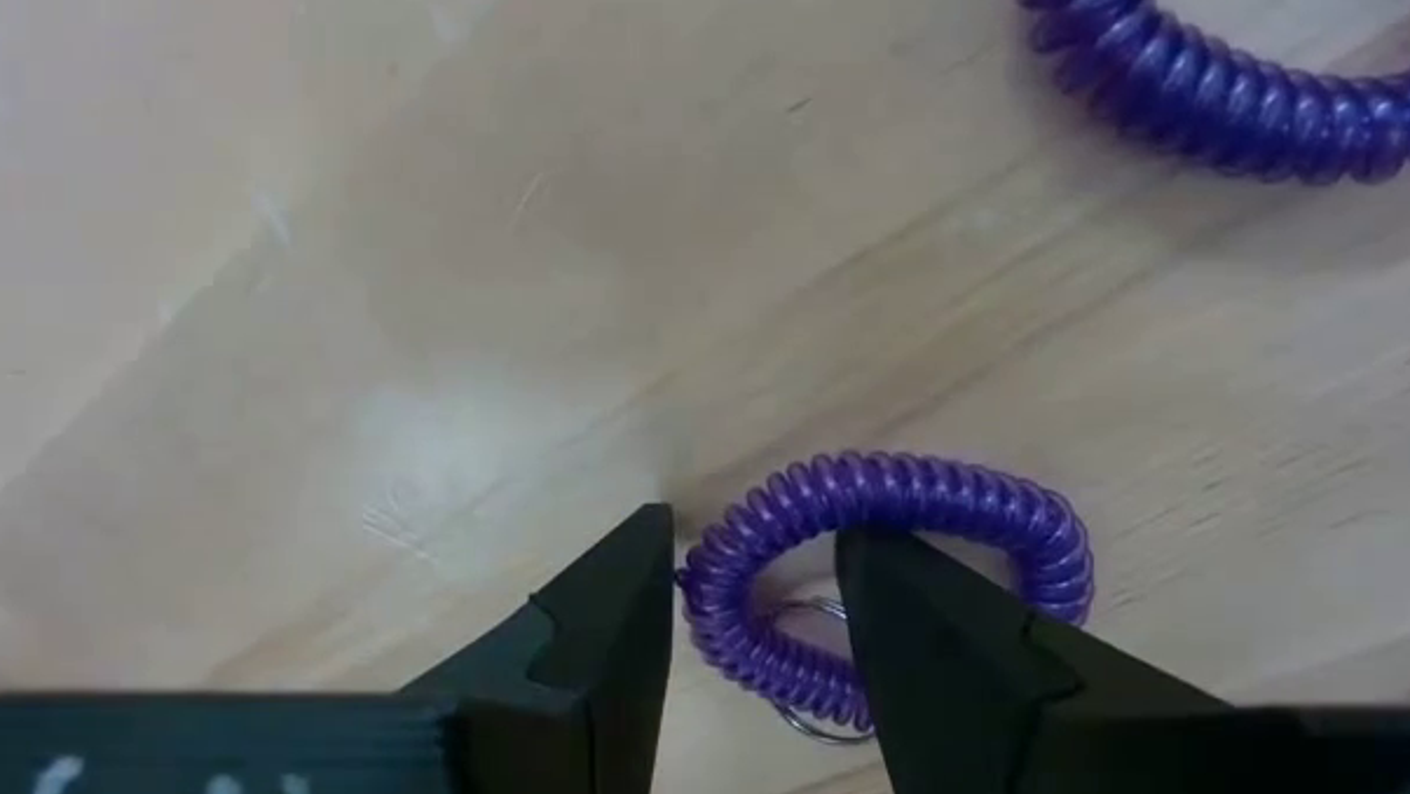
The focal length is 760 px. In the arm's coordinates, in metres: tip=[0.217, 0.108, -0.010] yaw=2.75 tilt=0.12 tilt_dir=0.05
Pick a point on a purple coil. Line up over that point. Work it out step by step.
Purple coil: at (893, 488)
Spot straight below the gripper: (776, 547)
Error right in the image ≈ 0.014 m
Error up in the image ≈ 0.016 m
Image right, in the arm's axes = (cos(yaw), sin(yaw)) = (cos(2.75), sin(2.75)) = (-0.924, 0.382)
Image up, in the arm's axes = (-sin(yaw), cos(yaw)) = (-0.382, -0.924)
Move = error right × image right + error up × image up = 0.014 × (-0.924, 0.382) + 0.016 × (-0.382, -0.924) = (-0.019, -0.009) m
New position = tip + move = (0.217, 0.108) + (-0.019, -0.009) = (0.198, 0.099) m
Distance to move = √((-0.019)² + (-0.009)²) = 0.021 m
Lined up already (within 0.02 m)? 0.021 ≥ 0.02, so no
